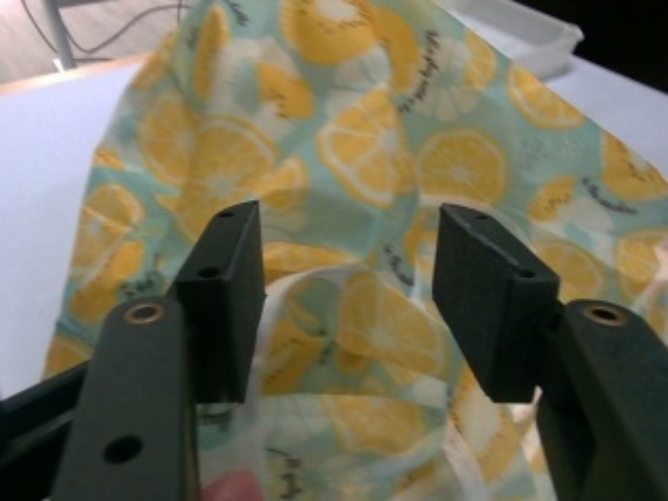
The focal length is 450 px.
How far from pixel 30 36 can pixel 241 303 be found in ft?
7.73

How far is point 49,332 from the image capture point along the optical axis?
0.824 feet

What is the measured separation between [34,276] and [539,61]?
1.750 feet

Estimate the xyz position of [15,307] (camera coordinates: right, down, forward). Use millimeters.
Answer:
(-187, 34, 258)

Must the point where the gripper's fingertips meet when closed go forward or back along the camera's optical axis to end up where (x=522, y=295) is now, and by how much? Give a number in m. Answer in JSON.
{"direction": "back", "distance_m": 0.036}

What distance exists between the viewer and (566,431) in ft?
0.22

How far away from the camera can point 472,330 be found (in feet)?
0.29

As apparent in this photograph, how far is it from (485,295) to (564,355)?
0.02 metres

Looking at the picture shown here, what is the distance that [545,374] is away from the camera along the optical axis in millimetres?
73

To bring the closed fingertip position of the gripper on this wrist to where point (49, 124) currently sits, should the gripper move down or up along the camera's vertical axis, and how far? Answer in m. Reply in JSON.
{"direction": "up", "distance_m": 0.112}

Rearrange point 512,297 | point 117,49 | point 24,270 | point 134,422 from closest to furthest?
point 134,422 < point 512,297 < point 24,270 < point 117,49

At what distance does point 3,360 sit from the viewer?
23.6 centimetres

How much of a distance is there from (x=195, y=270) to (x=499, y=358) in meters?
0.06

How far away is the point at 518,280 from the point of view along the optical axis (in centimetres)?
7.6

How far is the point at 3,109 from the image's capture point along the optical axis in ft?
1.29

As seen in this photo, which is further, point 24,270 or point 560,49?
point 560,49

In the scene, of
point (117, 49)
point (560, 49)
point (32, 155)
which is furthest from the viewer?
point (117, 49)

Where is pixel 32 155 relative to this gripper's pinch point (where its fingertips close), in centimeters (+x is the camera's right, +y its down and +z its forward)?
(-24.8, -7.8, 24.1)

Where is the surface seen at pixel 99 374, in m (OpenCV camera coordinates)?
(-0.032, 0.017, 0.060)

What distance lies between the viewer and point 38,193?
1.065 feet

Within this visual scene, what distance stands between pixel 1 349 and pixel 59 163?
169 millimetres

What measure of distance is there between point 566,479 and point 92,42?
2.31 m

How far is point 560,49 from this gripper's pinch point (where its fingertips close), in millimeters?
541

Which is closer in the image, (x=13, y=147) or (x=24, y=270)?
(x=24, y=270)

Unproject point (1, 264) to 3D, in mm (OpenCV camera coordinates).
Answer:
(-211, 9, 278)

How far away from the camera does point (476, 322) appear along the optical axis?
0.09m

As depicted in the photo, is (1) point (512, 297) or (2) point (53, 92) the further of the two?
(2) point (53, 92)
